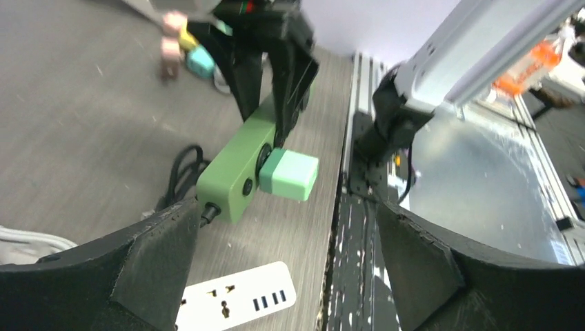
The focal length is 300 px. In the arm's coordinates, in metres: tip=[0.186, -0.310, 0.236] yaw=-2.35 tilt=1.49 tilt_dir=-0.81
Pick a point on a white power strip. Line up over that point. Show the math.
White power strip: at (234, 300)
Going straight down, the gripper lands at: (223, 290)
Gap right in the image ≈ 0.012 m
Gap up in the image ≈ -0.009 m
Image right, in the arm's axes = (cos(yaw), sin(yaw)) = (cos(-2.35), sin(-2.35)) = (-0.703, -0.711)
Image up, in the arm's axes = (-sin(yaw), cos(yaw)) = (0.711, -0.703)
Move = gap right × image right + gap up × image up = 0.012 × (-0.703, -0.711) + (-0.009) × (0.711, -0.703) = (-0.015, -0.002) m
New position = tip + move = (0.186, -0.310) + (-0.015, -0.002) = (0.171, -0.312) m
Length of the move = √((-0.015)² + (-0.002)²) = 0.015 m
Lined up before moving (within 0.02 m)? 0.015 < 0.02, so yes
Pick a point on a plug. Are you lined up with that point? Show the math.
Plug: at (290, 174)
Going straight down, the gripper lands at: (223, 290)
Gap right in the image ≈ 0.028 m
Gap up in the image ≈ 0.070 m
Image right, in the arm's axes = (cos(yaw), sin(yaw)) = (cos(-2.35), sin(-2.35)) = (-0.703, -0.711)
Image up, in the arm's axes = (-sin(yaw), cos(yaw)) = (0.711, -0.703)
Move = gap right × image right + gap up × image up = 0.028 × (-0.703, -0.711) + 0.070 × (0.711, -0.703) = (0.030, -0.069) m
New position = tip + move = (0.186, -0.310) + (0.030, -0.069) = (0.216, -0.379) m
Length of the move = √(0.030² + (-0.069)²) = 0.075 m
Lined up (within 0.02 m)? 0.075 ≥ 0.02, so no
